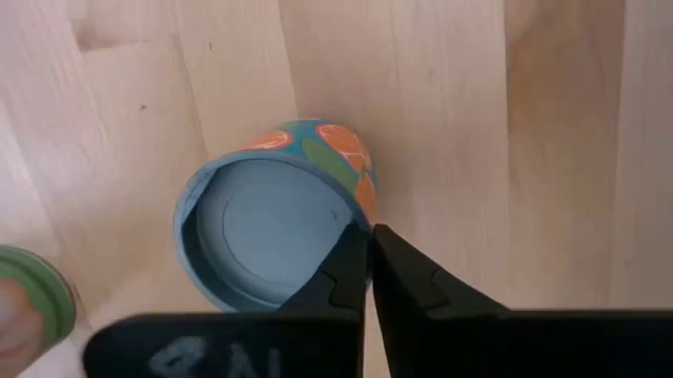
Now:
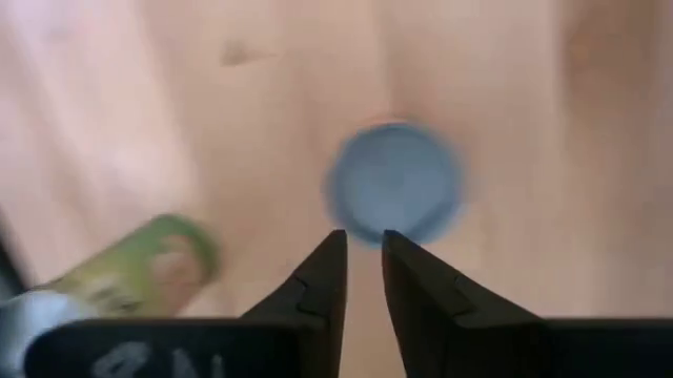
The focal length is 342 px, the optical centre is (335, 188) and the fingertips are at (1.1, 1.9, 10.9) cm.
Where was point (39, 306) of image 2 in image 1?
out of view
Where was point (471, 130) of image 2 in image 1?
[404, 151]
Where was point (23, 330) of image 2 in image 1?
out of view
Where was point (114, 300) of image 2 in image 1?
out of view
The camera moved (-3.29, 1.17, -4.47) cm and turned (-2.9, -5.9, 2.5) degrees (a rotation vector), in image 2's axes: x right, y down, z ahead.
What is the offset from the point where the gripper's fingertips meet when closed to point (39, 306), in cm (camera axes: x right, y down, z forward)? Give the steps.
Match in image 1: out of view, so can't triangulate
Depth ≈ 15.9 cm
Right of the camera ≈ -14.0 cm
Down from the camera ≈ 5.6 cm
Offset = (right, down, depth) - fingertips = (-14.0, 5.6, 15.9) - (1.1, 1.9, 10.9) = (-15.1, 3.7, 5.0) cm
If I closed now, would that point be between the fingertips? no
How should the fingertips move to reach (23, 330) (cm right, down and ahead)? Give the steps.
Match in image 1: out of view, so can't triangulate
Depth ≈ 15.5 cm
Right of the camera ≈ -14.3 cm
Down from the camera ≈ 6.5 cm
Offset = (right, down, depth) - fingertips = (-14.3, 6.5, 15.5) - (1.1, 1.9, 10.9) = (-15.4, 4.6, 4.6) cm
If I closed now, would that point be between the fingertips? no
